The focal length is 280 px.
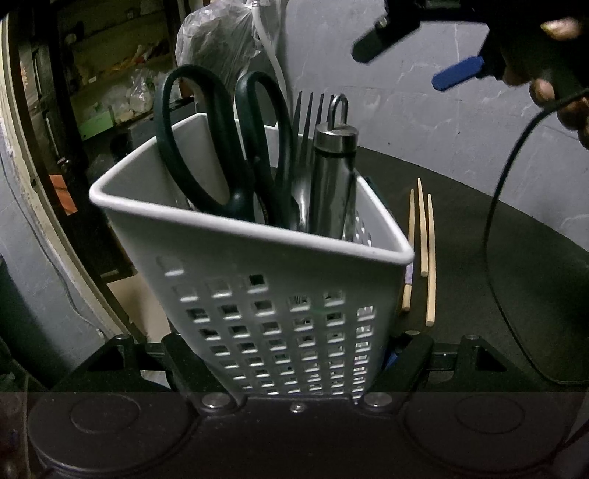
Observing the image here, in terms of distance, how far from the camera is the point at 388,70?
42.7 centimetres

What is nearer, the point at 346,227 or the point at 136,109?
the point at 346,227

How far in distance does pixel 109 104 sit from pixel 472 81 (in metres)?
2.071

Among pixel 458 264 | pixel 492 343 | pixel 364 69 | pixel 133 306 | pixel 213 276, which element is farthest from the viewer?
pixel 133 306

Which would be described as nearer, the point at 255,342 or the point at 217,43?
the point at 255,342

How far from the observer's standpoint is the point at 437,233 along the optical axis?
1.018 ft

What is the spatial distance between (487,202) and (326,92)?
1.549 feet

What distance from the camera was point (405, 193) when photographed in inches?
15.68

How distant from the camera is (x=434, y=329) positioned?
20.7cm

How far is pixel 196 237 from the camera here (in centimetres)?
6.1

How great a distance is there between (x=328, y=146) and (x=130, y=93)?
82.30 inches

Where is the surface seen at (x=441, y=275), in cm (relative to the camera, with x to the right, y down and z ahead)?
(14.5, 2.1, 25.4)

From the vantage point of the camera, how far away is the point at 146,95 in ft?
4.886

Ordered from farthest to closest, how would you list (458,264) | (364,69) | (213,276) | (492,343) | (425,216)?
(364,69) > (425,216) > (458,264) > (492,343) > (213,276)

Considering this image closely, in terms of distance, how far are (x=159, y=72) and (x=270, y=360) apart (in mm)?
2126

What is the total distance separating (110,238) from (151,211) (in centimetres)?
174.3

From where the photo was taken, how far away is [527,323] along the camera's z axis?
0.185 meters

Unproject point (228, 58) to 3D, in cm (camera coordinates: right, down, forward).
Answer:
(-17.6, -49.4, 54.7)

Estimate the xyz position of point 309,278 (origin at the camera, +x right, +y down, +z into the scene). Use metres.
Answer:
(0.003, 0.006, 0.070)

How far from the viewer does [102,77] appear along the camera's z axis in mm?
1223

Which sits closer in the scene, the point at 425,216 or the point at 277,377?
the point at 277,377

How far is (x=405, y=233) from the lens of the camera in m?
0.317

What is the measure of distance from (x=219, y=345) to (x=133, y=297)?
1.612m
